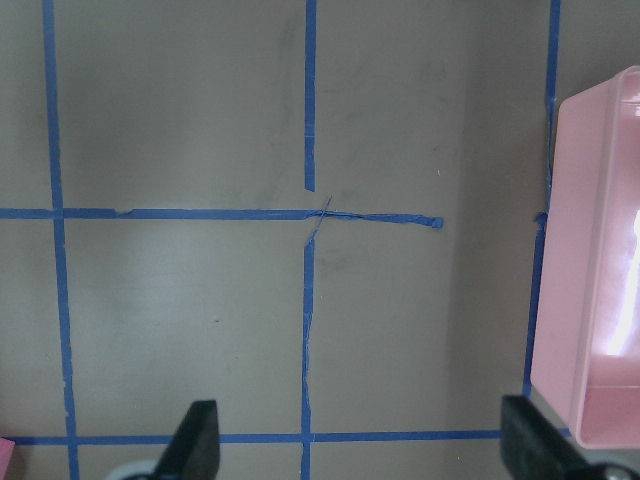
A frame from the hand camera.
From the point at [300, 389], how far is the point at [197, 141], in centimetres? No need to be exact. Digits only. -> 27
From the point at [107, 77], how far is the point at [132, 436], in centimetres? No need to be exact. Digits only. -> 36
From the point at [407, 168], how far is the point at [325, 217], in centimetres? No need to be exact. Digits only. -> 9
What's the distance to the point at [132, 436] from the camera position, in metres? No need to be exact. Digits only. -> 0.48
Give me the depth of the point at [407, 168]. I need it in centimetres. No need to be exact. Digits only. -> 46
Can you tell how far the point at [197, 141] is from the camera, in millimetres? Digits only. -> 445
